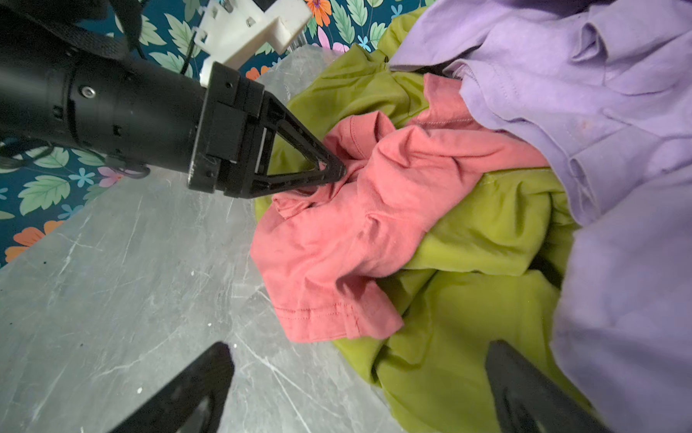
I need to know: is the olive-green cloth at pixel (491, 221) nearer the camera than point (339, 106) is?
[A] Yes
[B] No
A
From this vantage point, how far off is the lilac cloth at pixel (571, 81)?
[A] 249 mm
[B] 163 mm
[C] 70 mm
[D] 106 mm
B
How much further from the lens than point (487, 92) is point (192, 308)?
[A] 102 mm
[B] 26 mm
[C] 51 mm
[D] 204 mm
A
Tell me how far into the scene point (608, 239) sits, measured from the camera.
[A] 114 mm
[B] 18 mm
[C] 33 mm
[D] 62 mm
A
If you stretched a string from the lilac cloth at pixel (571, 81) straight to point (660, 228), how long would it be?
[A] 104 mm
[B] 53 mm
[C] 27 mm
A
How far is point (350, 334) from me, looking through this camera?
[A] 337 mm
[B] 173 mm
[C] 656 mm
B
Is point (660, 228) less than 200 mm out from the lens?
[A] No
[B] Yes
B
